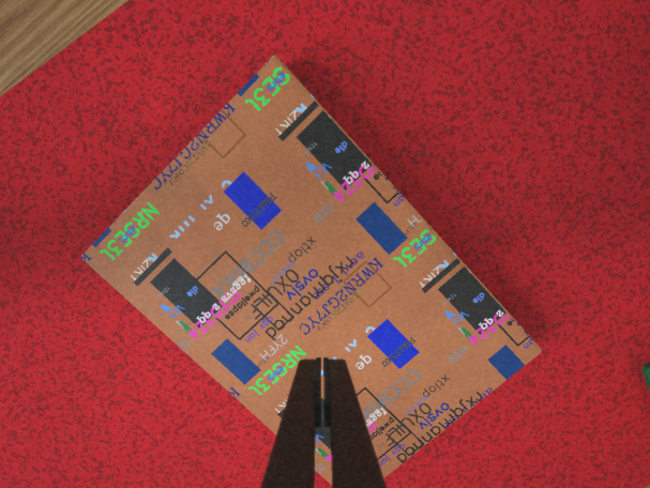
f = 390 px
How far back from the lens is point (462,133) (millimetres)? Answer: 230
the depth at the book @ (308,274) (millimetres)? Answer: 218
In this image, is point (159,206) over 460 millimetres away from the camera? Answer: no
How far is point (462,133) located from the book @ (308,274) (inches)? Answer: 4.8
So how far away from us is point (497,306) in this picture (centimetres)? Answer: 22.3
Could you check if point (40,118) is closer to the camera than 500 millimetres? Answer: yes
